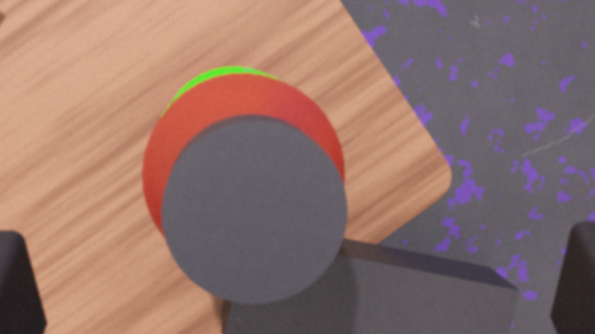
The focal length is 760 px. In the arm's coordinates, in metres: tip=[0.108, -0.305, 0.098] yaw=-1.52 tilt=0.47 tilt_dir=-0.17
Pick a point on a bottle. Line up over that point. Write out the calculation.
Bottle: pixel (247, 185)
Going straight down, the gripper lands at: (297, 277)
Offset right in the image ≈ -0.007 m
Offset up in the image ≈ 0.016 m
Image right, in the arm's axes = (cos(yaw), sin(yaw)) = (cos(-1.52), sin(-1.52)) = (0.051, -0.999)
Image up, in the arm's axes = (-sin(yaw), cos(yaw)) = (0.999, 0.051)
Move = offset right · image right + offset up · image up = -0.007 · (0.051, -0.999) + 0.016 · (0.999, 0.051) = (0.016, 0.008) m
New position = tip + move = (0.108, -0.305) + (0.016, 0.008) = (0.124, -0.297) m
Distance to move = √(0.016² + 0.008²) = 0.018 m
Lined up to begin with (within 0.02 m)? 0.018 < 0.02, so yes
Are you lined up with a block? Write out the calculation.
Block: pixel (388, 317)
Going straight down, the gripper lands at: (297, 277)
Offset right in the image ≈ 0.038 m
Offset up in the image ≈ -0.043 m
Image right, in the arm's axes = (cos(yaw), sin(yaw)) = (cos(-1.52), sin(-1.52)) = (0.051, -0.999)
Image up, in the arm's axes = (-sin(yaw), cos(yaw)) = (0.999, 0.051)
Move = offset right · image right + offset up · image up = 0.038 · (0.051, -0.999) + (-0.043) · (0.999, 0.051) = (-0.041, -0.040) m
New position = tip + move = (0.108, -0.305) + (-0.041, -0.040) = (0.067, -0.345) m
Distance to move = √((-0.041)² + (-0.040)²) = 0.057 m
Lined up (within 0.02 m)? 0.057 ≥ 0.02, so no
